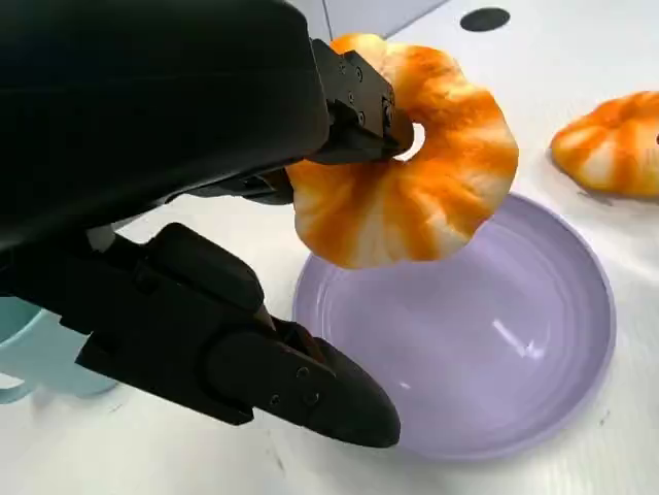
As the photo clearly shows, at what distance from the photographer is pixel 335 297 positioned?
0.31 metres

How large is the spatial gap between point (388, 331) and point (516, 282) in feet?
0.31

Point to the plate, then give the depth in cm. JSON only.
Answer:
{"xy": [494, 361], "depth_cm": 25.2}

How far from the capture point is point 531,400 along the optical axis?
0.755 feet

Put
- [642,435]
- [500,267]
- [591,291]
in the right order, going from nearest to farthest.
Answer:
[642,435] → [591,291] → [500,267]

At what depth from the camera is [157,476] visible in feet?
0.87

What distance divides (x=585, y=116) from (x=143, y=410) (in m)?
0.42

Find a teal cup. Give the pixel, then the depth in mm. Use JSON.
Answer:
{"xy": [31, 352], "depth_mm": 253}

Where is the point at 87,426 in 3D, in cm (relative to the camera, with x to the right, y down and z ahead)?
(-18.5, 13.3, 30.0)

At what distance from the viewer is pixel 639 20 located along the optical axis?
1.352ft

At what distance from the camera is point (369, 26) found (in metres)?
0.50

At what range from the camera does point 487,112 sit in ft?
0.50

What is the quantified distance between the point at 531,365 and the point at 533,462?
0.05 meters

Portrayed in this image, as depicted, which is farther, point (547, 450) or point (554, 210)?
point (554, 210)

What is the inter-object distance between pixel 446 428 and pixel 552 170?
8.87 inches

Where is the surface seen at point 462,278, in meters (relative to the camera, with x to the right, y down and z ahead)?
(0.092, 0.022, 0.292)

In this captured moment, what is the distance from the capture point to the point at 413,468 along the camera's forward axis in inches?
9.10

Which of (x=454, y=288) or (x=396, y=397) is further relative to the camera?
(x=454, y=288)

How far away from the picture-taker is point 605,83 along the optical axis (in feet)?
1.22

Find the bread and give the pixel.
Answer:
(412,175)
